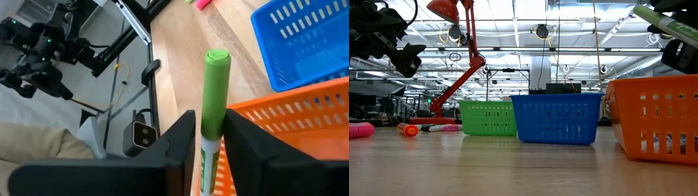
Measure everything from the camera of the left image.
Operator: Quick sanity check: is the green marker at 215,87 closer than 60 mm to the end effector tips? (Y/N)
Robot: Y
